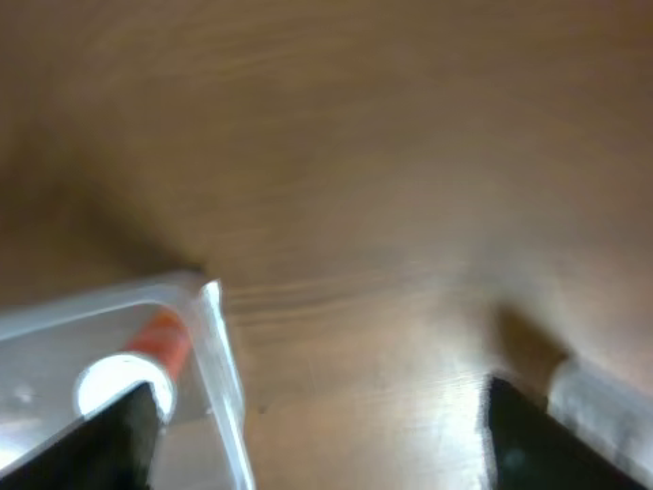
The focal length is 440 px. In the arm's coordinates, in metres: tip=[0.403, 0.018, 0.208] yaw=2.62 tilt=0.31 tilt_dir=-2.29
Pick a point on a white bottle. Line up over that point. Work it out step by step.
White bottle: at (616, 421)
Spot straight below the gripper: (286, 254)
Error right in the image: about 0.203 m
Error up in the image: about -0.096 m
Image right, in the arm's axes = (cos(yaw), sin(yaw)) = (cos(2.62), sin(2.62)) = (-0.867, 0.498)
Image up, in the arm's axes = (-sin(yaw), cos(yaw)) = (-0.498, -0.867)
Move = error right * image right + error up * image up = 0.203 * (-0.867, 0.498) + (-0.096) * (-0.498, -0.867) = (-0.128, 0.184) m
Target = tip + move = (0.403, 0.018) + (-0.128, 0.184) = (0.275, 0.202) m
Distance to move = sqrt((-0.128)^2 + 0.184^2) = 0.224 m
Lined up to begin with (within 0.02 m)? 0.224 >= 0.02, so no
